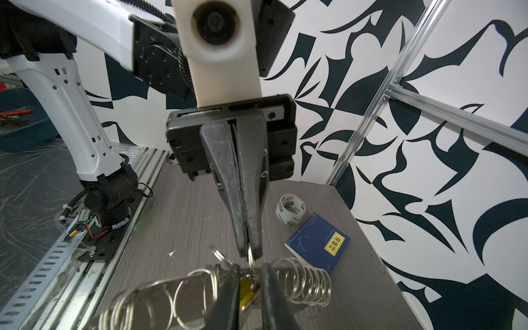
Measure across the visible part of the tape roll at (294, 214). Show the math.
Actual size: about 10.2 cm
Edge pixels: (283, 222), (297, 196)
Size in pixels = sqrt((297 - 283)^2 + (222 - 196)^2) = 30 px
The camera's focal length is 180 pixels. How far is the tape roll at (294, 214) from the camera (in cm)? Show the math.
Depth = focal length * actual size / size in pixels = 180 * 10.2 / 30 = 61.2 cm
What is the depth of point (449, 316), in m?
0.43
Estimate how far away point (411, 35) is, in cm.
57.8
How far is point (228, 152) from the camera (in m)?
0.12
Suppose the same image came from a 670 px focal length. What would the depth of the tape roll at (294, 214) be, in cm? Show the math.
Depth = focal length * actual size / size in pixels = 670 * 10.2 / 30 = 227.8 cm
